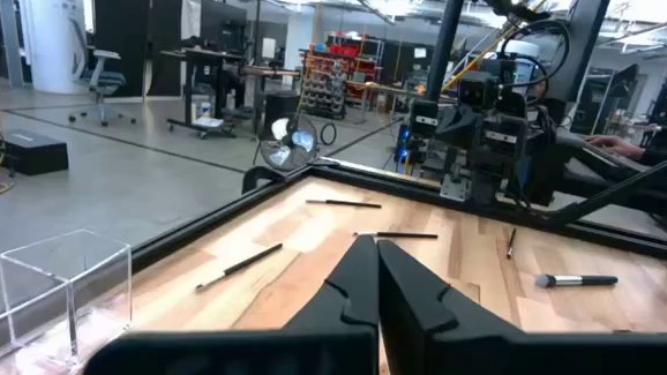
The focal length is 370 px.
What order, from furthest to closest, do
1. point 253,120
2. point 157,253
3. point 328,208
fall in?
1. point 253,120
2. point 328,208
3. point 157,253

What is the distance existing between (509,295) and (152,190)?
82.22 inches

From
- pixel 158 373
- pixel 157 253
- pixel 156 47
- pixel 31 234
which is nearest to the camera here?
pixel 158 373

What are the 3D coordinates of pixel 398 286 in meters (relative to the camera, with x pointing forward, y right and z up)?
(0.076, 0.013, -0.020)

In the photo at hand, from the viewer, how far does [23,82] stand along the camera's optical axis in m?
3.80

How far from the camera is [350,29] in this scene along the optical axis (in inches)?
155.57

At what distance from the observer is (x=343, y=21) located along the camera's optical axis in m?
3.96

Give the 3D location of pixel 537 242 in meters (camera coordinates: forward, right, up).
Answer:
(0.524, 0.293, -0.080)

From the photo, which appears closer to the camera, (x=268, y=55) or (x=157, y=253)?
(x=157, y=253)

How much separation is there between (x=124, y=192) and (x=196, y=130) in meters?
1.17

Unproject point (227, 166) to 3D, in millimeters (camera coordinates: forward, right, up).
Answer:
(2540, -709, 140)

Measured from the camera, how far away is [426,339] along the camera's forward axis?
6.0 cm

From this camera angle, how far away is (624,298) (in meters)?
0.42

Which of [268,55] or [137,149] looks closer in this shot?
[137,149]

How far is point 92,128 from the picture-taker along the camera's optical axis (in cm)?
284.0

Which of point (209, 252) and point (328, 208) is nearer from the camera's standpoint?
point (209, 252)

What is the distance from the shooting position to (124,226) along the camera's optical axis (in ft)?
5.78

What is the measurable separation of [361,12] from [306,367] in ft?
14.08

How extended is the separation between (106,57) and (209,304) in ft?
13.29

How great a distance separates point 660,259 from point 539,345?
2.296 feet

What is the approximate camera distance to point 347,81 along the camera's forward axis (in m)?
3.85

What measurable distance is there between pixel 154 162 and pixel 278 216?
2.27 m

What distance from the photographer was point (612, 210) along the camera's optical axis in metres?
0.64
